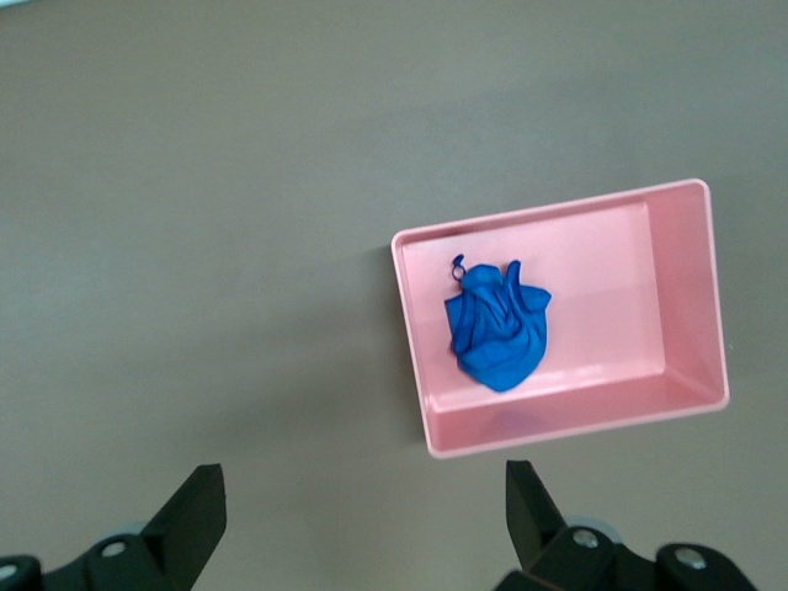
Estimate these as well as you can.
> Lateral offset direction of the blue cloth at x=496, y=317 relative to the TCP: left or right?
right
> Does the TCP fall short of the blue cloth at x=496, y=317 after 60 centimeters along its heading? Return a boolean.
false
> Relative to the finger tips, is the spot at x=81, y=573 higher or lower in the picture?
lower
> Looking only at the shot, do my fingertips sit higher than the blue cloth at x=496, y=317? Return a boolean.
false
